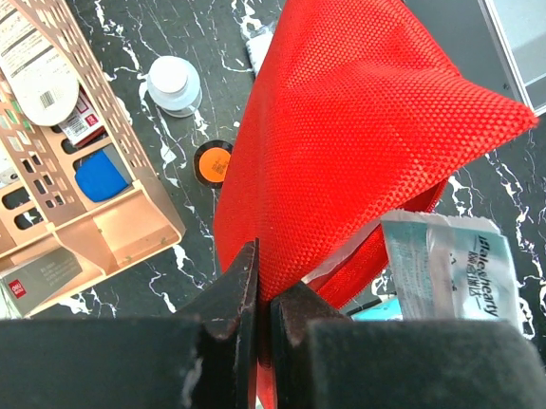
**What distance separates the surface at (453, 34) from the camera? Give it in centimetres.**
~35.0 cm

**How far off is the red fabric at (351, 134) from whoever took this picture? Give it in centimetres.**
~9.9 cm

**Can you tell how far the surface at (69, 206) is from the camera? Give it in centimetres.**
~35.2 cm

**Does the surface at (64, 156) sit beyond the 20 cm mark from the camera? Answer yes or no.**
yes

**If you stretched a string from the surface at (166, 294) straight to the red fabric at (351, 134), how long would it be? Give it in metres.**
~0.363 m

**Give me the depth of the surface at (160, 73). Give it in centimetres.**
~28.9 cm

